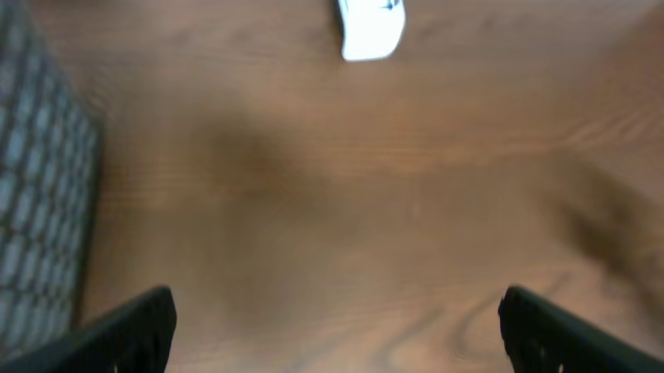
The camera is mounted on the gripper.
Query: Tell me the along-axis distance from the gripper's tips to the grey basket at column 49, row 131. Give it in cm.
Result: 18.8 cm
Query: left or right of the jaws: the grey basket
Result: left
